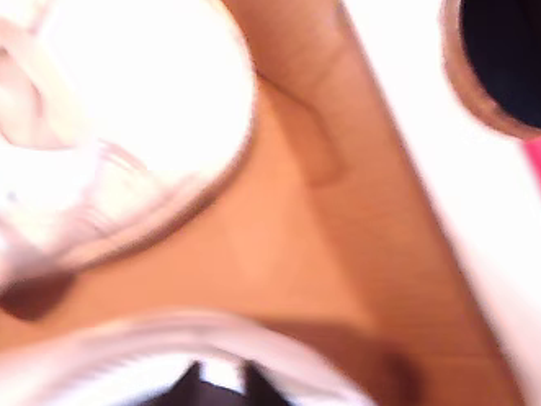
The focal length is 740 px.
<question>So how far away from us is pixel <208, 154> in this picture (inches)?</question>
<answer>8.6</answer>
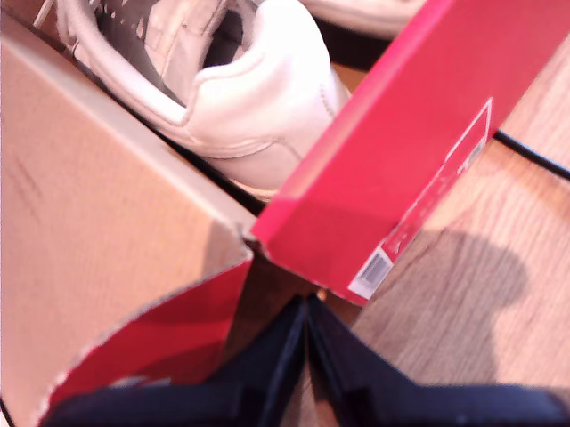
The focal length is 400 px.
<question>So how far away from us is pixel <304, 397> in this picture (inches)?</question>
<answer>7.2</answer>
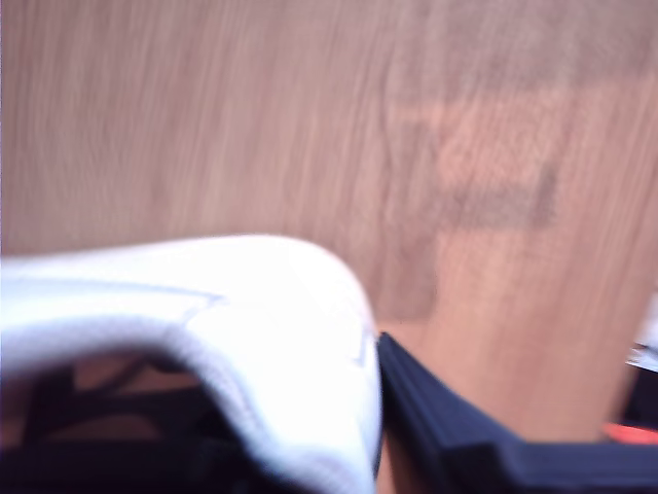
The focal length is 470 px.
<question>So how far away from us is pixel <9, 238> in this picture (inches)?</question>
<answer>6.5</answer>
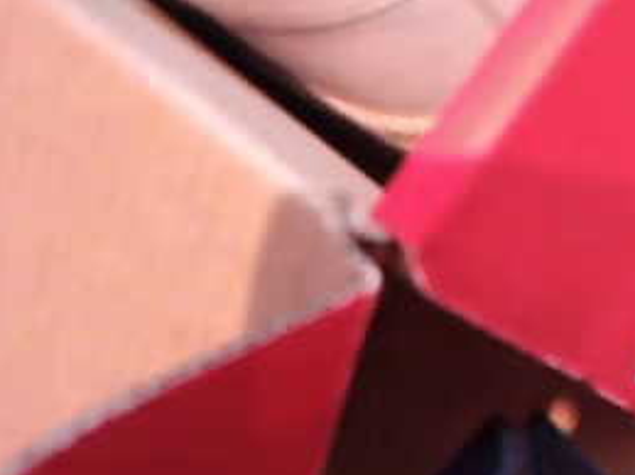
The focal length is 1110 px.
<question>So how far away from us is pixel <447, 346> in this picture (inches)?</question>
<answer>8.1</answer>
